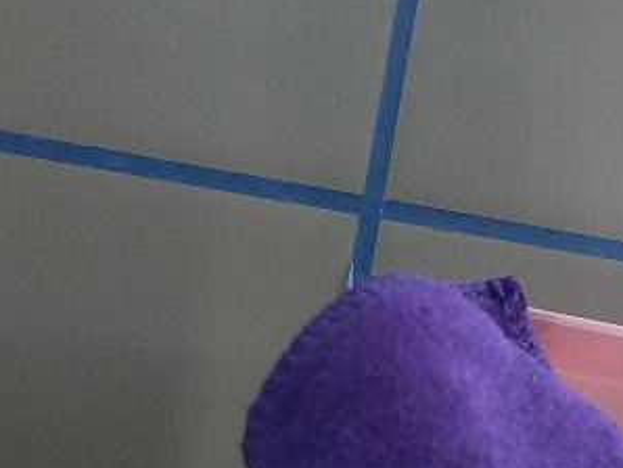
[request] Depth reading at point [527, 84] in centimetres?
[reply] 48.1 centimetres
[request] Depth reading at point [241, 134] in centimetres?
[reply] 47.4 centimetres
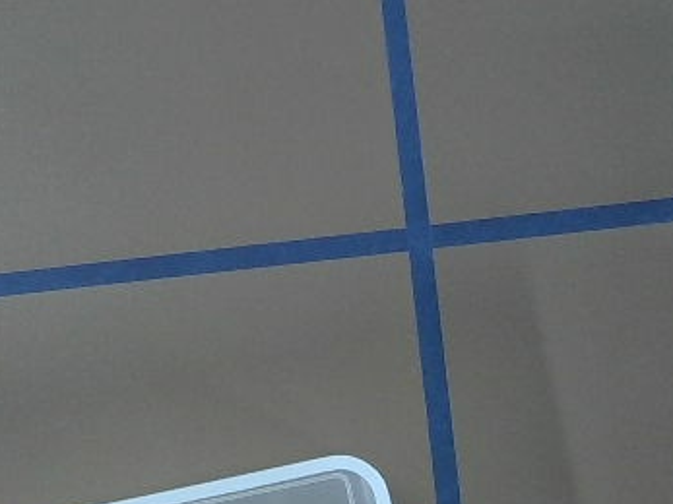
[request] Depth reading at point [342, 111] in centimetres?
[reply] 38.9 centimetres
[request] Depth reading at point [313, 154] in centimetres?
[reply] 38.7 centimetres
